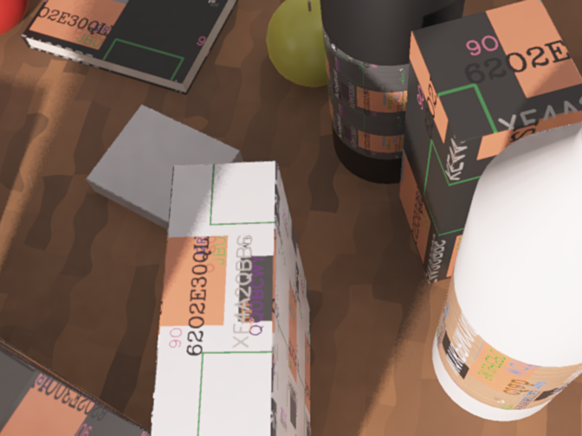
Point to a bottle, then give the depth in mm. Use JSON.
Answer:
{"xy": [551, 259], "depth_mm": 280}

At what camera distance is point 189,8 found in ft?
2.160

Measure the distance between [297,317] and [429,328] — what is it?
132 mm

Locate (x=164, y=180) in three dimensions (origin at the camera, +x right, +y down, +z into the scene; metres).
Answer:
(-0.101, -0.030, 0.580)

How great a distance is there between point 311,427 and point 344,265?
123 mm

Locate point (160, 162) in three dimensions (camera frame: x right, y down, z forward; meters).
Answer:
(-0.105, -0.045, 0.587)

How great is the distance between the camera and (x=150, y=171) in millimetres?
584

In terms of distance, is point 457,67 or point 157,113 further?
point 157,113

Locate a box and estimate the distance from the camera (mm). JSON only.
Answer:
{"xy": [477, 113], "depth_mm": 366}

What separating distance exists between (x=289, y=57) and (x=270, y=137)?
0.070 m

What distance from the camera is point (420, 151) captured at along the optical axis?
0.451 meters

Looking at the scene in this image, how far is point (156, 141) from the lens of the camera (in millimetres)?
596

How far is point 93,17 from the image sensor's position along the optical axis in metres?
0.666

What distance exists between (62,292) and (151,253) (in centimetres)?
7.6

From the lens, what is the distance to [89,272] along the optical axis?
57.7cm

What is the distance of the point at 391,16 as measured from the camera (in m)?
0.403

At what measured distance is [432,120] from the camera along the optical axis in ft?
1.310

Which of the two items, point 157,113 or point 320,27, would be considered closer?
point 320,27
